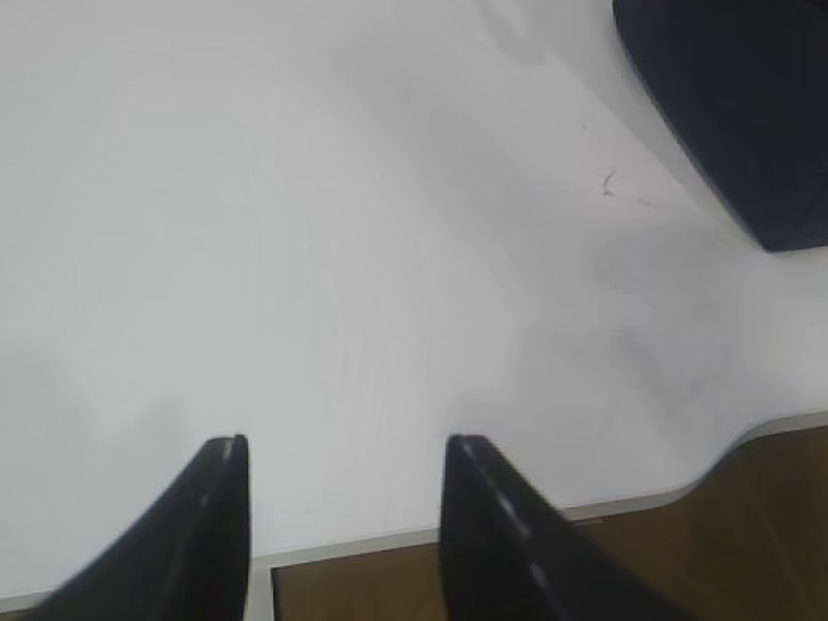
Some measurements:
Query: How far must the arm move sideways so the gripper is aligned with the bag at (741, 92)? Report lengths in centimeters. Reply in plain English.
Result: 20.6 cm to the right, approximately.
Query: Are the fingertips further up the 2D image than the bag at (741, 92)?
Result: No.
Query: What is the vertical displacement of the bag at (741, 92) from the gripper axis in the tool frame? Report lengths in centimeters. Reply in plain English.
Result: Go 2.1 cm up.
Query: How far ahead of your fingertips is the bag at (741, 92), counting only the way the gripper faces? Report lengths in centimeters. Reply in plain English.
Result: 31.1 cm or so.
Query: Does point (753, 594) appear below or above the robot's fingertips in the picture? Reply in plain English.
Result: Point (753, 594) appears below the robot's fingertips in the picture.
